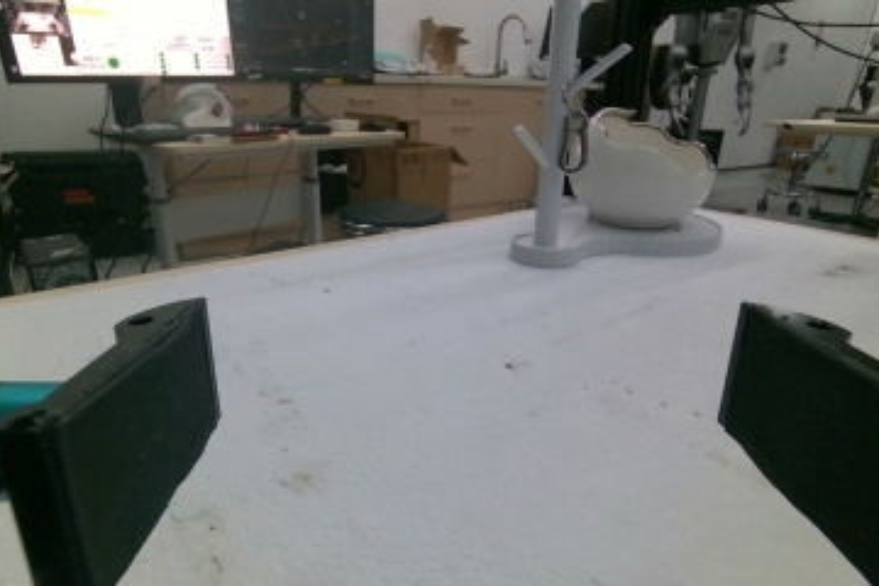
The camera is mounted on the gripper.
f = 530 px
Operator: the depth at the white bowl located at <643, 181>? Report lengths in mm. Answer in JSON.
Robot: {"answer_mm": 471}
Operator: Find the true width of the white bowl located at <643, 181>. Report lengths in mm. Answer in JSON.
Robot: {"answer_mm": 111}
